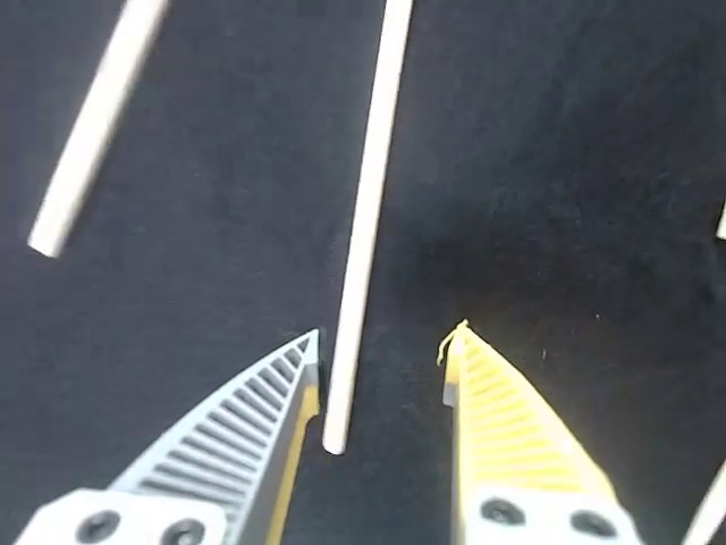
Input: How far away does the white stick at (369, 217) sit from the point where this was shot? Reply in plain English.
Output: From where the picture was taken, the white stick at (369, 217) is about 13.8 cm away.
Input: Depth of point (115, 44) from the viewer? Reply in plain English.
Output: Point (115, 44) lies at roughly 12.5 cm from the camera.
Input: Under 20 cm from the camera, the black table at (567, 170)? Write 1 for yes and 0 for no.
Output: 1
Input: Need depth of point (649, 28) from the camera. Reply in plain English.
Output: The depth of point (649, 28) is 11.9 cm.
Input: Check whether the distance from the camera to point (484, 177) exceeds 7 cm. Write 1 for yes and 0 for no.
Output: 1
